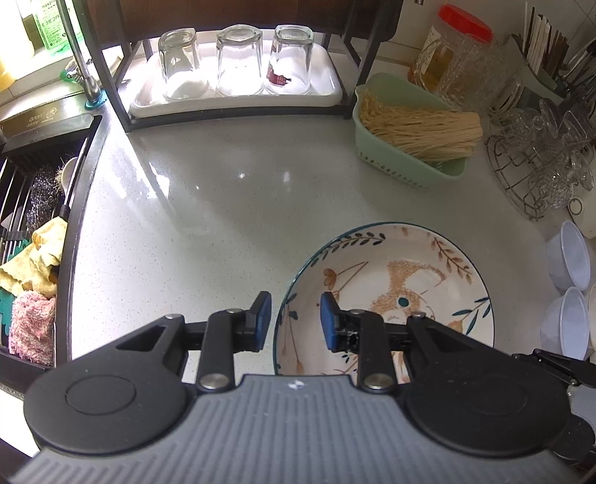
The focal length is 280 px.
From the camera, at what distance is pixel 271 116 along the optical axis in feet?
1.03

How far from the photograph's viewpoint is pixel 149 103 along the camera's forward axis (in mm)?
287

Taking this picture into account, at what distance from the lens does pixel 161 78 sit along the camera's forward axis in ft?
0.98

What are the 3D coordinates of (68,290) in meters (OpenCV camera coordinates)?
(-0.233, 0.052, 0.210)

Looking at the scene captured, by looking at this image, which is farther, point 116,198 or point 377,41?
point 116,198

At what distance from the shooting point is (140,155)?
27.3cm

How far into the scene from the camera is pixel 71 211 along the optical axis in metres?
0.24

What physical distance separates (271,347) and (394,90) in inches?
12.23

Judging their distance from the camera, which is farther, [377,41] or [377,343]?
[377,41]

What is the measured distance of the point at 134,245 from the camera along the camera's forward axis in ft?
0.78

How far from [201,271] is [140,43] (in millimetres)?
312

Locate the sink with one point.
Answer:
[33,261]

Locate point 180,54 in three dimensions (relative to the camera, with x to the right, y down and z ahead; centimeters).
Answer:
(-14.2, -22.4, 25.7)

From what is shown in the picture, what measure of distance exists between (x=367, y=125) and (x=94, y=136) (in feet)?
1.13

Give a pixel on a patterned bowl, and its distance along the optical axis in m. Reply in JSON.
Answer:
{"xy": [391, 290], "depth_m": 0.232}

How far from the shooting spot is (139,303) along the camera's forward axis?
0.22m

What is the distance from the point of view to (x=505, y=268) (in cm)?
28.6

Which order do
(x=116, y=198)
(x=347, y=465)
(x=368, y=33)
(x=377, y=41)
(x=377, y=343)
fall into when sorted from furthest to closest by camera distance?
(x=368, y=33) → (x=116, y=198) → (x=377, y=41) → (x=377, y=343) → (x=347, y=465)

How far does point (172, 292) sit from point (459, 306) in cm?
25.7
